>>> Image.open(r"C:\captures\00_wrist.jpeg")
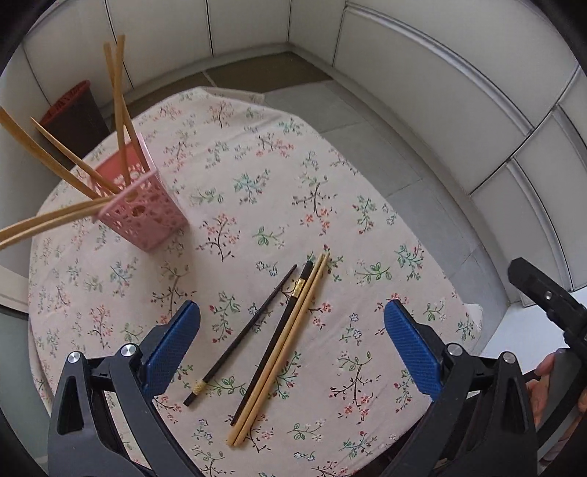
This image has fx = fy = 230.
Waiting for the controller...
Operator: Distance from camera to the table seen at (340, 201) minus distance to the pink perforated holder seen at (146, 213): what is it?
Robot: Depth-wise, the table seen at (340, 201) exceeds the pink perforated holder seen at (146, 213) by 8.7 cm.
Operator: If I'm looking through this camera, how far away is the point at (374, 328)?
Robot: In camera coordinates, the point at (374, 328) has a depth of 22.2 cm.
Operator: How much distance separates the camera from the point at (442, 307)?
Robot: The point at (442, 307) is at a depth of 23.3 cm.
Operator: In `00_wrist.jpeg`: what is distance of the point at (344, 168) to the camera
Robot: In camera coordinates, the point at (344, 168) has a depth of 29.8 cm.
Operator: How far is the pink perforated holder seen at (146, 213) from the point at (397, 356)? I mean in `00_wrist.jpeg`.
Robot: In the real scene, the pink perforated holder seen at (146, 213) and the point at (397, 356) are separated by 30.6 cm, point to point.
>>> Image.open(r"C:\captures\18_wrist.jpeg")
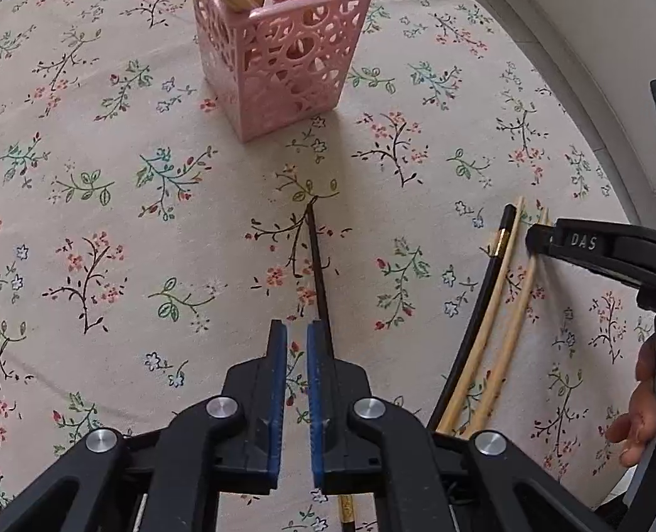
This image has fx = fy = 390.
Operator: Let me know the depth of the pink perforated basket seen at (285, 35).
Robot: Relative to the camera, the pink perforated basket seen at (285, 35) sits at a depth of 14.9 cm.
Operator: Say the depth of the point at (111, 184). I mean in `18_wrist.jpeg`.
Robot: The range from the camera to the point at (111, 184) is 19.9 cm.
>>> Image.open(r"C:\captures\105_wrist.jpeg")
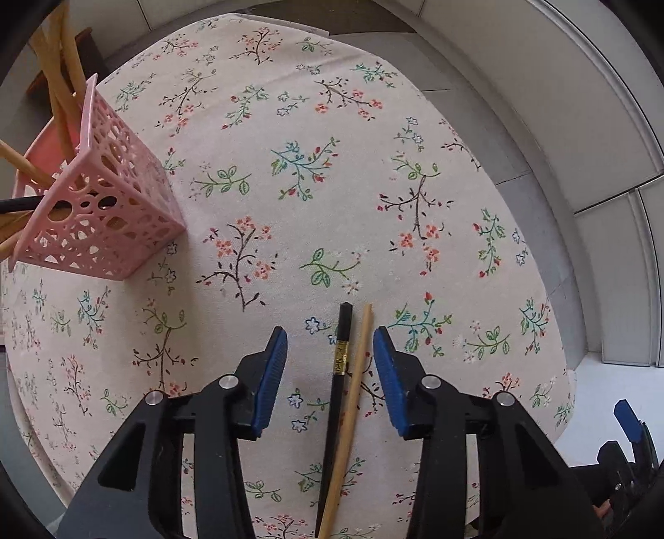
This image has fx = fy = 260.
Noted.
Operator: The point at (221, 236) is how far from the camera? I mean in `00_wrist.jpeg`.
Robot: The point at (221, 236) sits 24.9 cm from the camera.
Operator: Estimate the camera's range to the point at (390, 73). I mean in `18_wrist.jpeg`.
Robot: From the lens, the point at (390, 73) is about 25.8 cm away.
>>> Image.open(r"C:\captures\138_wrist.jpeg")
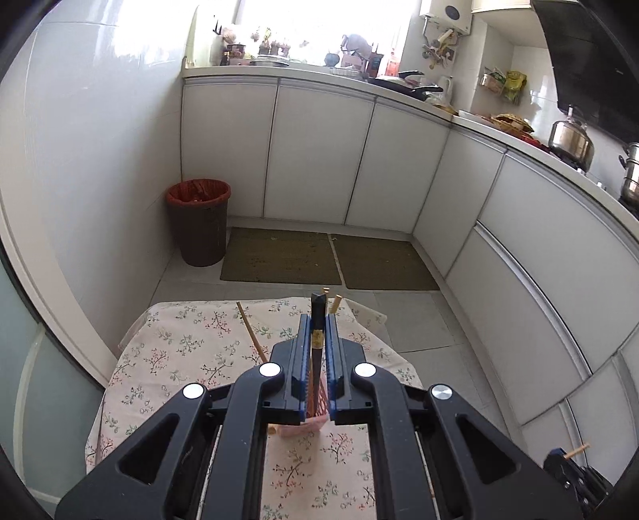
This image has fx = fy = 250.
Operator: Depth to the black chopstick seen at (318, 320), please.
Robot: The distance from the camera to the black chopstick seen at (318, 320) is 12.2 cm.
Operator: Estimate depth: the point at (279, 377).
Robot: The point at (279, 377) sits 7.5 cm from the camera.
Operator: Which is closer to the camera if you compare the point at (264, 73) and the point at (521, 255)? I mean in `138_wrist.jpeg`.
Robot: Depth-wise, of the point at (264, 73) and the point at (521, 255), the nearer is the point at (521, 255).
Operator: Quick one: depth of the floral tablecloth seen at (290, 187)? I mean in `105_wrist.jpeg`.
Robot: Judging by eye, the floral tablecloth seen at (290, 187) is 15.8 cm from the camera.
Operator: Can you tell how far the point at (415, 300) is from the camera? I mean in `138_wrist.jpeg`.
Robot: The point at (415, 300) lies at roughly 103.1 cm from the camera.
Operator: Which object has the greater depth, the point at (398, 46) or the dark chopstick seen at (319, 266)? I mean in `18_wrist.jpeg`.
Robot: As for the point at (398, 46) and the dark chopstick seen at (319, 266), the farther away is the point at (398, 46).
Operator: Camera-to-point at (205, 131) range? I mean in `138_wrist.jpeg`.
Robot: The distance between the lens and the point at (205, 131) is 84.7 cm.
